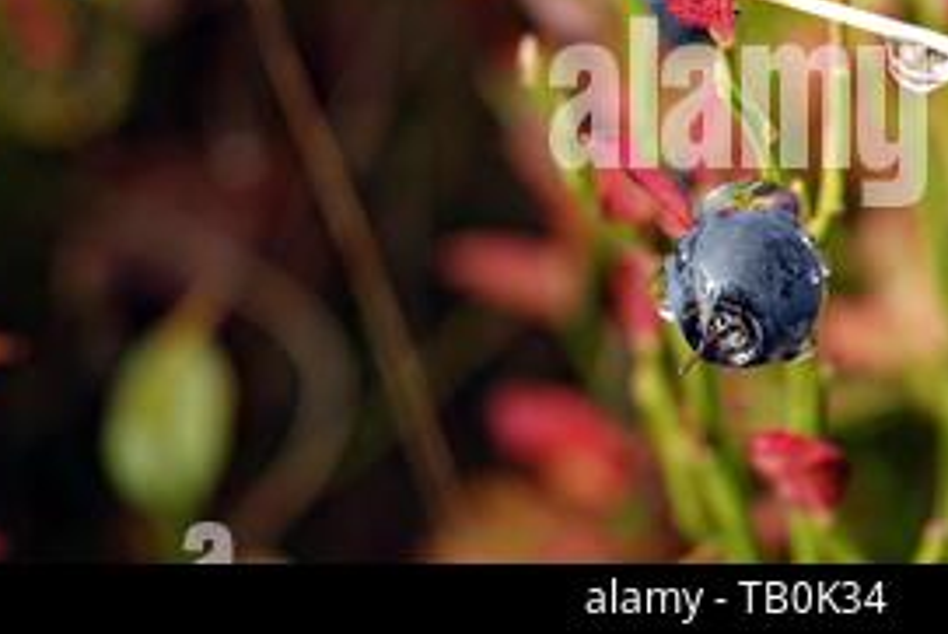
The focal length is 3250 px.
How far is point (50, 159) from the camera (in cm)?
21.8
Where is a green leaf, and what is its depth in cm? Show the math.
Pixel: (173, 418)
Endpoints: (155, 516), (194, 295)
Apparent size = sqrt((194 - 155)^2 + (516 - 295)^2) = 224 px
Physical size: about 1.3 cm
Distance from the camera = focal length * physical size / apparent size = 3250 * 1.3 / 224 = 18.9 cm
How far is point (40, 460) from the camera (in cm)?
21.2
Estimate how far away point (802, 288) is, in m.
0.133
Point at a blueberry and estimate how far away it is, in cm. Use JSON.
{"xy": [746, 278], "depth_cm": 13.1}
